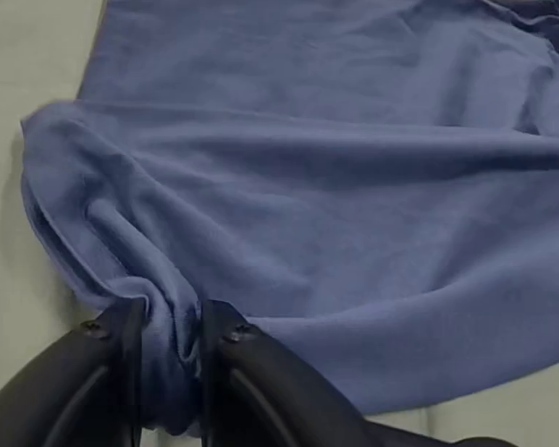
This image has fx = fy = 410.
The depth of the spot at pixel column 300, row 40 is 23.2 cm.
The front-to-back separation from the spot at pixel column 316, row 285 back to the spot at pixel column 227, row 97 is 3.7 cm.
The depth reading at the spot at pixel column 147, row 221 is 13.9 cm.
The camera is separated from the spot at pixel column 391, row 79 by 23.3 cm.
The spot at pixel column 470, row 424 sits 15.7 cm from the camera.
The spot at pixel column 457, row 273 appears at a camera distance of 18.2 cm.
